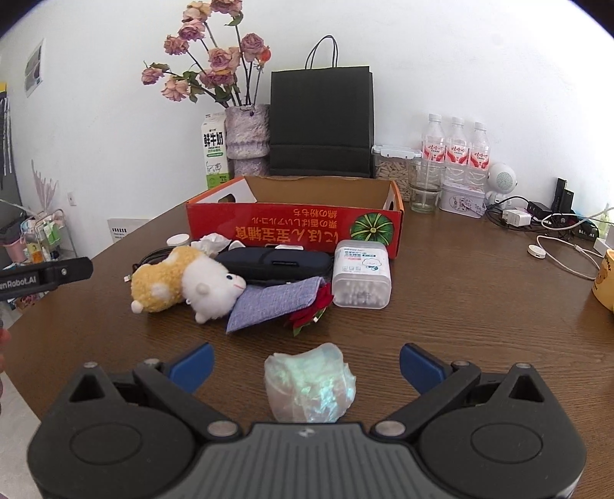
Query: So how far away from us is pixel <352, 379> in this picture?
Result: 17.5 centimetres
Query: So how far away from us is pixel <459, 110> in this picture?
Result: 56.8 centimetres
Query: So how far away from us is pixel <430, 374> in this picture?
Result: 9.7 centimetres
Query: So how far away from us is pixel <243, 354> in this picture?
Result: 25.7 centimetres
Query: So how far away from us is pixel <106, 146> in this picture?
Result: 95.9 centimetres
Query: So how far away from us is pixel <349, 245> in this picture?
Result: 34.6 centimetres
